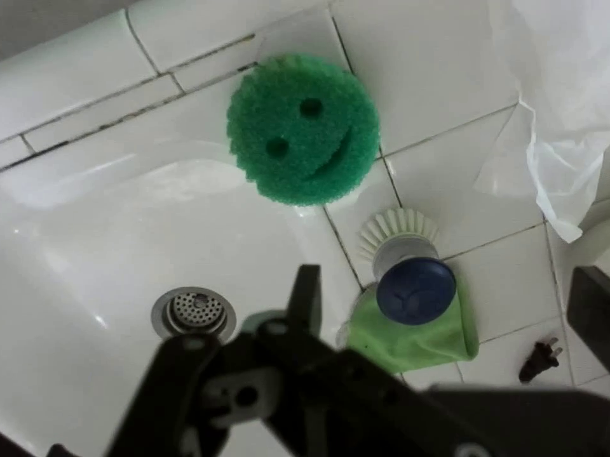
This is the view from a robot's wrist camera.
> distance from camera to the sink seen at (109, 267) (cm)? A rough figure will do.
I'd say 59 cm.
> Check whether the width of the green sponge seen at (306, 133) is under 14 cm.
yes
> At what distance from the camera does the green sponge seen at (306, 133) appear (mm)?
It's about 298 mm away.
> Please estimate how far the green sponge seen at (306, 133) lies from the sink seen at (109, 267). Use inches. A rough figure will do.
Straight line: 17 in.
